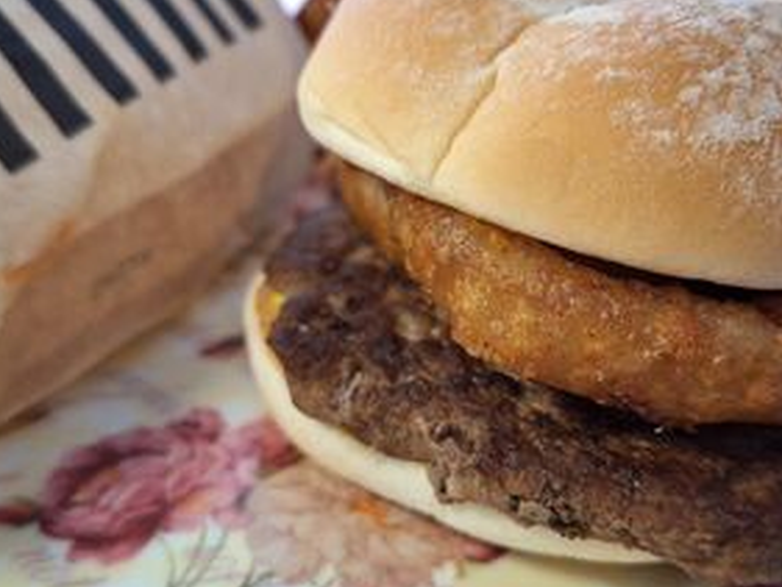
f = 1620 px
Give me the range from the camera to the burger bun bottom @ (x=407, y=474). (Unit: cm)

25.4 cm

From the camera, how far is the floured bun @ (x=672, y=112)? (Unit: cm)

22.9 cm

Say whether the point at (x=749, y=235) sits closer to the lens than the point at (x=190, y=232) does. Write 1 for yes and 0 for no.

1

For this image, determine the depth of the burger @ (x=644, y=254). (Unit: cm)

22.9 cm

